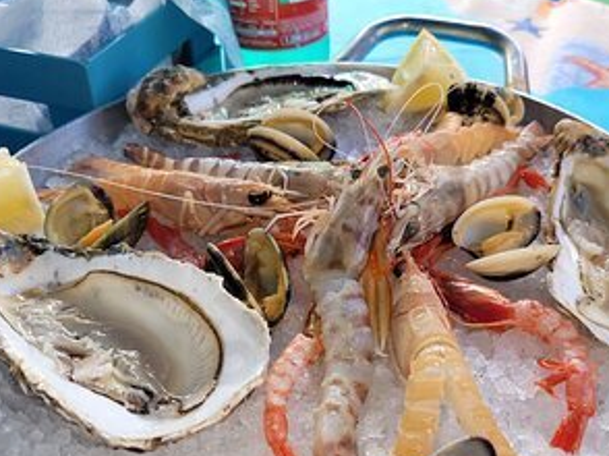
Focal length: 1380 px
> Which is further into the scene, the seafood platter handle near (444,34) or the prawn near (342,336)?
The seafood platter handle.
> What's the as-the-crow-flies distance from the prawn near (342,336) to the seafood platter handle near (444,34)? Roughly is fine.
Around 20 centimetres.
